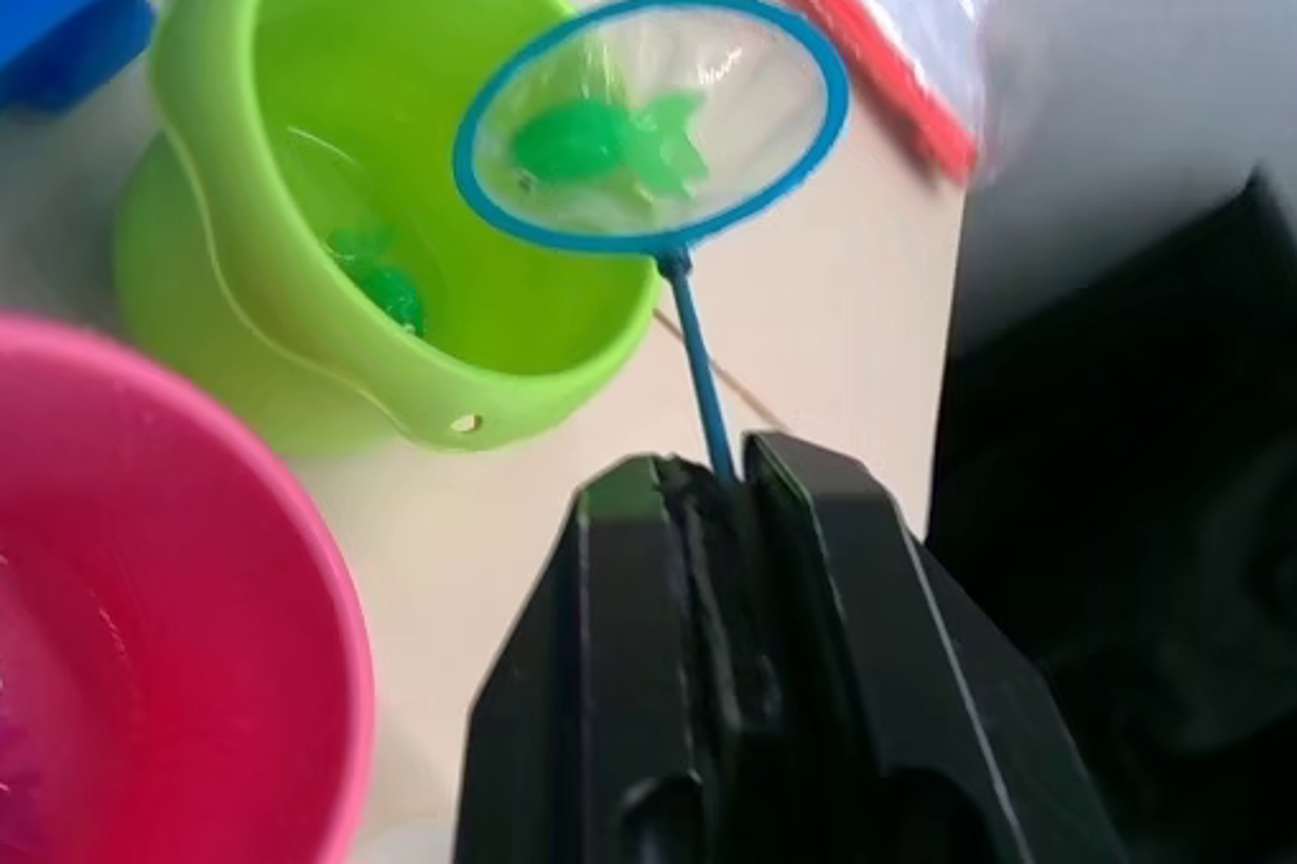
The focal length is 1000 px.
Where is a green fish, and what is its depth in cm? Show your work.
Location: (574, 141)
Endpoints: (513, 156), (691, 144)
Size in pixels = √((691 - 513)² + (156 - 144)²) = 178 px
True size ≈ 3.5 cm
Depth = focal length × true size / size in pixels = 1000 × 3.5 / 178 = 19.7 cm
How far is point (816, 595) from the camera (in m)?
0.066
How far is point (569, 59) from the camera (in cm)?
19.3
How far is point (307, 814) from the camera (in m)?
0.161
